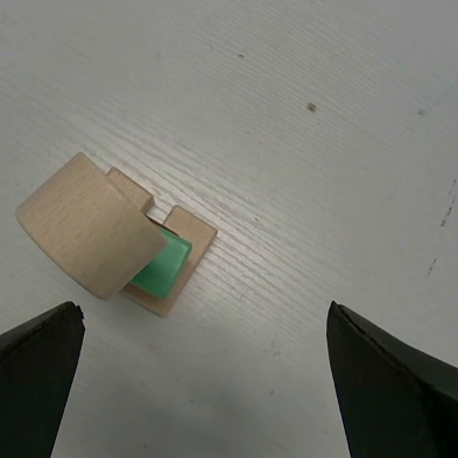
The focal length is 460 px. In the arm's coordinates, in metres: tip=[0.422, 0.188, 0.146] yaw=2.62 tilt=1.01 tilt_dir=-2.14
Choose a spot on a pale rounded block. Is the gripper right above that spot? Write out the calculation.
Pale rounded block: at (78, 217)
Where the gripper would land: (195, 316)
Gap right in the picture ≈ -0.038 m
Gap up in the picture ≈ 0.029 m
Picture right, in the arm's axes = (cos(yaw), sin(yaw)) = (cos(2.62), sin(2.62)) = (-0.867, 0.498)
Picture up, in the arm's axes = (-sin(yaw), cos(yaw)) = (-0.498, -0.867)
Move = gap right · picture right + gap up · picture up = -0.038 · (-0.867, 0.498) + 0.029 · (-0.498, -0.867) = (0.019, -0.044) m
New position = tip + move = (0.422, 0.188) + (0.019, -0.044) = (0.441, 0.144) m
Length of the move = √(0.019² + (-0.044)²) = 0.048 m
Lined up (within 0.02 m)? 0.048 ≥ 0.02, so no
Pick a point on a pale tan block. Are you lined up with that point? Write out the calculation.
Pale tan block: at (188, 225)
Where the gripper would land: (195, 316)
Gap right in the picture ≈ -0.005 m
Gap up in the picture ≈ 0.053 m
Picture right, in the arm's axes = (cos(yaw), sin(yaw)) = (cos(2.62), sin(2.62)) = (-0.867, 0.498)
Picture up, in the arm's axes = (-sin(yaw), cos(yaw)) = (-0.498, -0.867)
Move = gap right · picture right + gap up · picture up = -0.005 · (-0.867, 0.498) + 0.053 · (-0.498, -0.867) = (-0.022, -0.048) m
New position = tip + move = (0.422, 0.188) + (-0.022, -0.048) = (0.400, 0.140) m
Length of the move = √((-0.022)² + (-0.048)²) = 0.053 m
Lined up (within 0.02 m)? 0.053 ≥ 0.02, so no
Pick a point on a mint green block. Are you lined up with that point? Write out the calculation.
Mint green block: at (156, 280)
Where the gripper would land: (195, 316)
Gap right in the picture ≈ -0.020 m
Gap up in the picture ≈ 0.016 m
Picture right, in the arm's axes = (cos(yaw), sin(yaw)) = (cos(2.62), sin(2.62)) = (-0.867, 0.498)
Picture up, in the arm's axes = (-sin(yaw), cos(yaw)) = (-0.498, -0.867)
Move = gap right · picture right + gap up · picture up = -0.020 · (-0.867, 0.498) + 0.016 · (-0.498, -0.867) = (0.009, -0.024) m
New position = tip + move = (0.422, 0.188) + (0.009, -0.024) = (0.431, 0.164) m
Length of the move = √(0.009² + (-0.024)²) = 0.026 m
Lined up (within 0.02 m)? 0.026 ≥ 0.02, so no
